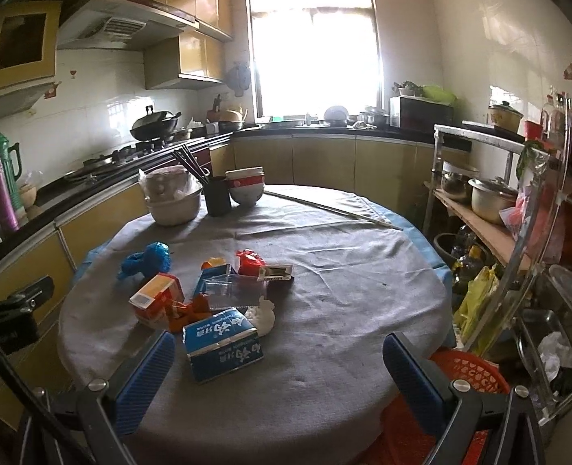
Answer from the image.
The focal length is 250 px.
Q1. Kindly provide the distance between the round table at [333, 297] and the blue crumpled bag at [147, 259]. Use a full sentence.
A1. As the crow flies, the round table at [333, 297] to the blue crumpled bag at [147, 259] is 343 millimetres.

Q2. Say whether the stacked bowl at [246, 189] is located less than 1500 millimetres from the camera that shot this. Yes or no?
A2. yes

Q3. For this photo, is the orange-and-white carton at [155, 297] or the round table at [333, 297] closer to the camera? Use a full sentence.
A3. Of the round table at [333, 297] and the orange-and-white carton at [155, 297], the one nearer the lens is the orange-and-white carton.

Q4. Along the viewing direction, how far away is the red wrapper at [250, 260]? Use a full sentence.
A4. Relative to the camera, the red wrapper at [250, 260] sits at a depth of 399 millimetres.

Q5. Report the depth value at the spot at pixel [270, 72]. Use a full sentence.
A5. The camera depth at the spot at pixel [270, 72] is 1979 millimetres.

